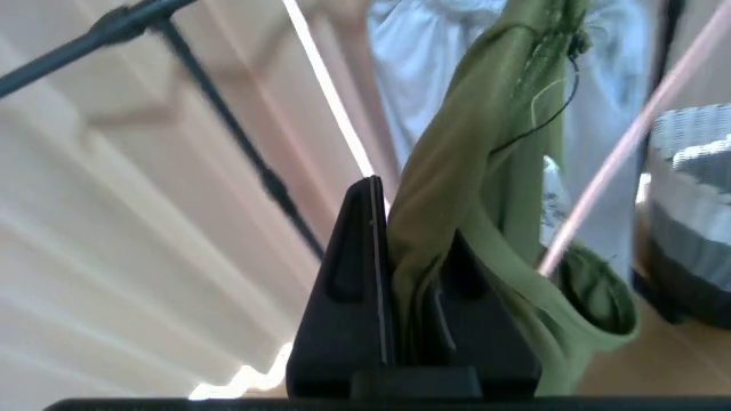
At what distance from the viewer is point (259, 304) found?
1109mm

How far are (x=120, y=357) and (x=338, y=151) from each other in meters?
0.886

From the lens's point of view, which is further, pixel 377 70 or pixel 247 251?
pixel 247 251

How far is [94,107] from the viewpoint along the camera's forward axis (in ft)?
2.116

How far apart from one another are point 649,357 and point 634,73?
0.871 m

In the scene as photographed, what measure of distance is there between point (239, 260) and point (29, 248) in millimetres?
426

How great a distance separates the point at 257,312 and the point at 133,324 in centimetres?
33.2

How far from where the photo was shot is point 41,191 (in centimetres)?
71.9

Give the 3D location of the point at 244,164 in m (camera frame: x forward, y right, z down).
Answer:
(0.819, -0.254, -0.091)

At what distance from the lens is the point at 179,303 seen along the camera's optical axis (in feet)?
3.337

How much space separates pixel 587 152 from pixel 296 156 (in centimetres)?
58.8

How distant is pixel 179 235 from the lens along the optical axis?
0.883 metres

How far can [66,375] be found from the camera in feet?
3.472

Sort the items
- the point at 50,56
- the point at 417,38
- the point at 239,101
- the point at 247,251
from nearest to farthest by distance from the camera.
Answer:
the point at 50,56, the point at 417,38, the point at 239,101, the point at 247,251

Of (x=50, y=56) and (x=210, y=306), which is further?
(x=210, y=306)

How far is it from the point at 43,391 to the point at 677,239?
173.6cm

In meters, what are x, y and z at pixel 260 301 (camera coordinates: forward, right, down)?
(1.093, -0.294, 0.276)

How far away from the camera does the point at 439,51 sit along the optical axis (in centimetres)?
62.8

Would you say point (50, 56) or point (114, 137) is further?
point (114, 137)

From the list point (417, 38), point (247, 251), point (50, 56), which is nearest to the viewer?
point (50, 56)

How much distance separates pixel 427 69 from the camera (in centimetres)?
66.7

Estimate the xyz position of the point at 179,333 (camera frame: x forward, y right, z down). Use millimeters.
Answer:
(1091, -529, 369)

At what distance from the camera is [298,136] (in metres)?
0.844
